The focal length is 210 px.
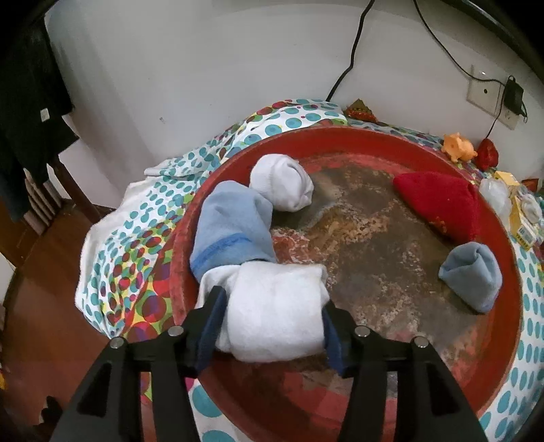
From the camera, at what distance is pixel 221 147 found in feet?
1.176

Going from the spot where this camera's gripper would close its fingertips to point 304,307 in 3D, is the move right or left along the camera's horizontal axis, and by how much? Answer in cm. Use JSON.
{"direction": "right", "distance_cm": 1.7}

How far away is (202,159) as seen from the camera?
0.432 metres

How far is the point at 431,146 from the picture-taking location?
10.54 inches

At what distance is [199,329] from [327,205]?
0.525 feet

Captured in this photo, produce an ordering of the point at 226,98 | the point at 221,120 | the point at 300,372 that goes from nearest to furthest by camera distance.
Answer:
the point at 300,372 → the point at 226,98 → the point at 221,120

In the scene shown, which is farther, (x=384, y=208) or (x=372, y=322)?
(x=384, y=208)

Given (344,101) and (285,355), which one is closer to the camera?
(285,355)

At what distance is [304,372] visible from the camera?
110 mm

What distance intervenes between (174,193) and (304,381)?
47.9cm

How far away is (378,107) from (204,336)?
0.438 metres

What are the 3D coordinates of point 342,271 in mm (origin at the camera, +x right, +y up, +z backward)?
(57, -28, -152)

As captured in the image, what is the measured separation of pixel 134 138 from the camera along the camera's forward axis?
0.547 m

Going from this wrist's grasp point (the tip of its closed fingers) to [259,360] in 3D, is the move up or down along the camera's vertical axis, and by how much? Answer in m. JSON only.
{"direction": "down", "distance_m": 0.028}

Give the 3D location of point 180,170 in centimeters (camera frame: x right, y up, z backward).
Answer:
(-22.5, 16.4, -48.2)

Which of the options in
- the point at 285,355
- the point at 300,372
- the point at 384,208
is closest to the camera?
the point at 285,355

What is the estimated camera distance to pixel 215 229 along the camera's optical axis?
0.128 m

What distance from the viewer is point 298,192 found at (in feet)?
0.503

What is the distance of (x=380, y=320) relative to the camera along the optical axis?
0.124 metres

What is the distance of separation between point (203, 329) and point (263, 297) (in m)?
0.034

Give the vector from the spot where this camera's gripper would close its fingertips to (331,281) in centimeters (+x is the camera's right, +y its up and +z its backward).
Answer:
(4.7, 0.0, -1.7)

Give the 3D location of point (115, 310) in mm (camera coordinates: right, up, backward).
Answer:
(-255, -126, -263)

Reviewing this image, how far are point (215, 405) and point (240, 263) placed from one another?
9.8 centimetres

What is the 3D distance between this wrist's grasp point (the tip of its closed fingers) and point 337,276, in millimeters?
56

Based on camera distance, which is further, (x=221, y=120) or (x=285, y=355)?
(x=221, y=120)

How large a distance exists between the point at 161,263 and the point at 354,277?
16.3cm

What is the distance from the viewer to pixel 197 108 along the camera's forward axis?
42.3 cm
